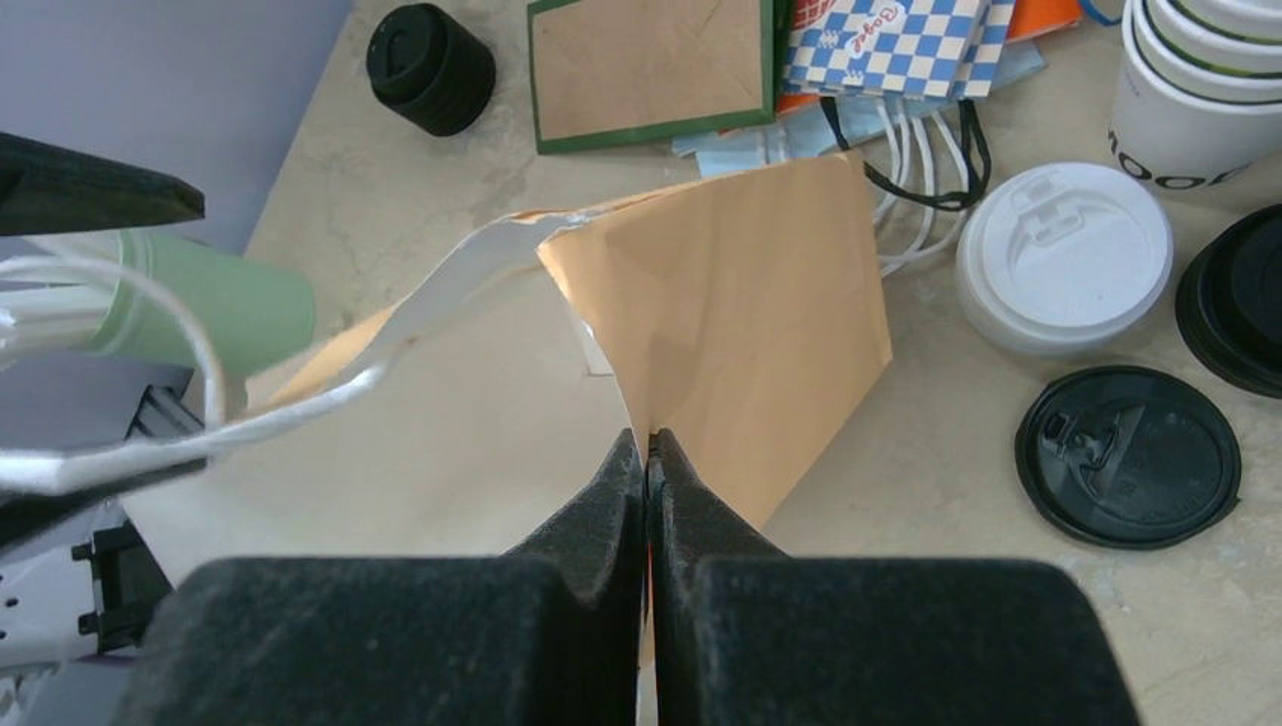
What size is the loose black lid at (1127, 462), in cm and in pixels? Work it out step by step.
True size ≈ 8.7 cm
Edge pixels: (1127, 365), (1127, 548)
Size in pixels = 548 − 365 = 183 px
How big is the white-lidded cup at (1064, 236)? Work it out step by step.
True size ≈ 9.1 cm
Edge pixels: (1064, 162), (1064, 354)
Size in pixels = 354 − 162 = 192 px
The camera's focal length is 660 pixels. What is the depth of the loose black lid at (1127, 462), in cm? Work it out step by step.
Depth = focal length × true size / size in pixels = 660 × 8.7 / 183 = 31.4 cm
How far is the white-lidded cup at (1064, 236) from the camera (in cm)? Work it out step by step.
Depth = focal length × true size / size in pixels = 660 × 9.1 / 192 = 31.3 cm
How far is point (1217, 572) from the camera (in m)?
0.304
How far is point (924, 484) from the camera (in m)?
0.364
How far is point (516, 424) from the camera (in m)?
0.264
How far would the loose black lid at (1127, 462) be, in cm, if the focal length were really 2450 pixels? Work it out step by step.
Depth = focal length × true size / size in pixels = 2450 × 8.7 / 183 = 116.5 cm
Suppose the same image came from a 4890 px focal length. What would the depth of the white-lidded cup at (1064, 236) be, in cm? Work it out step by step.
Depth = focal length × true size / size in pixels = 4890 × 9.1 / 192 = 231.8 cm
